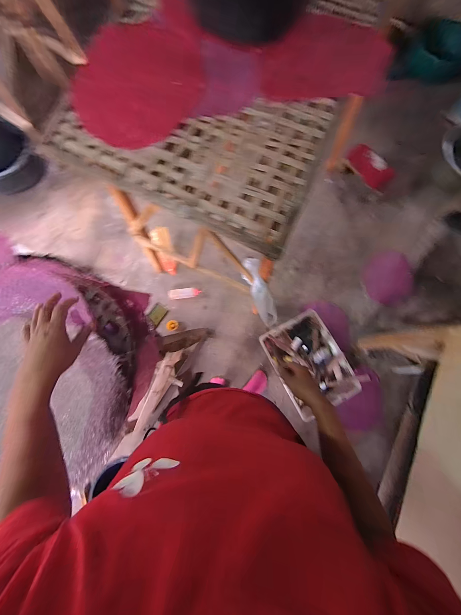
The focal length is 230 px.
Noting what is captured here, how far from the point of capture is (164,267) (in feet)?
4.870

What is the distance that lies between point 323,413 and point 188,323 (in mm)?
1080

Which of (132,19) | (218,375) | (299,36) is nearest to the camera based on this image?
(299,36)

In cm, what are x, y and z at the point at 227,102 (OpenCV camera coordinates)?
(-0.8, -50.5, 56.6)

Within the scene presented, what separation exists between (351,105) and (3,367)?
177.2 centimetres

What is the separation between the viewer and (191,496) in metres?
0.216

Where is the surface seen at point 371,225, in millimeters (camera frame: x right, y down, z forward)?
(914, -530, 1494)

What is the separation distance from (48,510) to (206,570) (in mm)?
219

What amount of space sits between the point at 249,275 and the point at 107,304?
1.674 ft

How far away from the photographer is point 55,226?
63.19 inches

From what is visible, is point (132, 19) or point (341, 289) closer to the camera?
point (132, 19)

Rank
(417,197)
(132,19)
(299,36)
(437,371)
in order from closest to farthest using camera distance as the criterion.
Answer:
(299,36)
(132,19)
(437,371)
(417,197)

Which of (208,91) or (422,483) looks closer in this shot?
(208,91)

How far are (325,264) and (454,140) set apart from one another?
1.344m

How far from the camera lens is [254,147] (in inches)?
21.06

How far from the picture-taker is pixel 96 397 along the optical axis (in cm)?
43.2

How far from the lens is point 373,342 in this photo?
141.0cm

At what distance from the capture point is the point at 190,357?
1210mm

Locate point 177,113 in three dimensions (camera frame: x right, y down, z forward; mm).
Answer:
(-127, -466, 552)

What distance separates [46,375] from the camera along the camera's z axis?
1.101 feet

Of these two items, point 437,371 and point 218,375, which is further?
point 218,375

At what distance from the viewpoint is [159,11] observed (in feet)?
1.987

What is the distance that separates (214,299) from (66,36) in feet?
5.517
